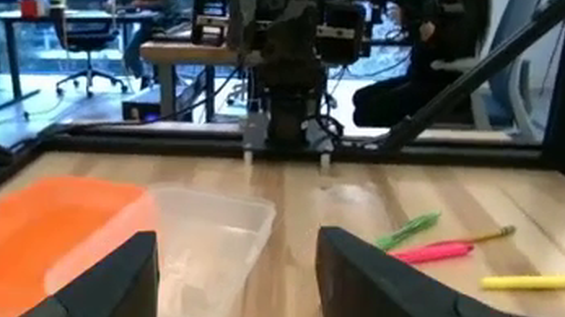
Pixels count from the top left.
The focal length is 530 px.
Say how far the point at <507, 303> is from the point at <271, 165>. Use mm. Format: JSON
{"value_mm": 363}
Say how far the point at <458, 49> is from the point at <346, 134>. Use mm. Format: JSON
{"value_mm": 1399}
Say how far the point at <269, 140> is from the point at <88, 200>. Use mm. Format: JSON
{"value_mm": 298}
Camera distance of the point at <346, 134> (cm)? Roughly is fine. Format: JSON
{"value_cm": 82}
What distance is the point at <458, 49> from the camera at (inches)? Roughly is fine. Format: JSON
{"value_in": 81}
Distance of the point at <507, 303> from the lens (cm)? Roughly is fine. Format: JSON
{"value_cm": 46}
